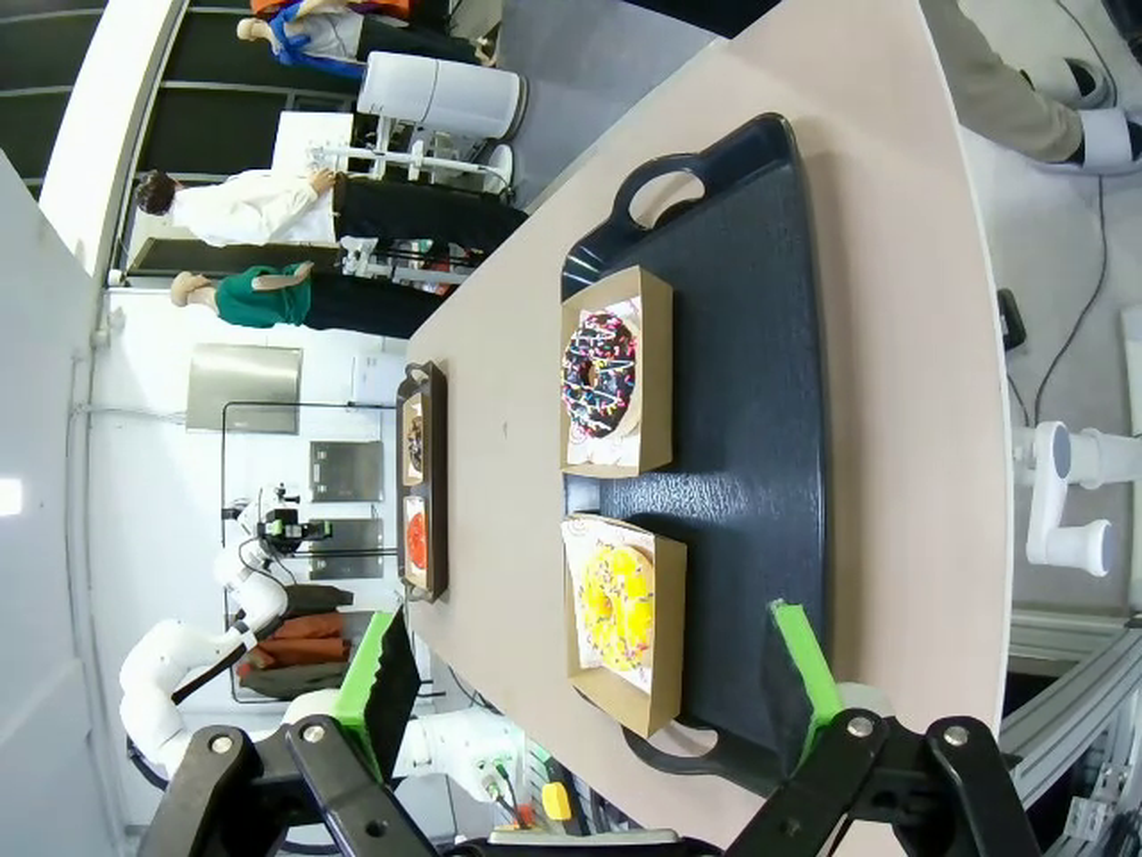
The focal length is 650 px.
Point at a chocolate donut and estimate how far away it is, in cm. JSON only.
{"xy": [600, 352], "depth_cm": 47.7}
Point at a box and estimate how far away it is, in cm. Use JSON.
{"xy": [632, 293], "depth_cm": 44.4}
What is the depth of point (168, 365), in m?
3.748
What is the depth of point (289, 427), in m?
4.115
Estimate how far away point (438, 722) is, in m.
1.087
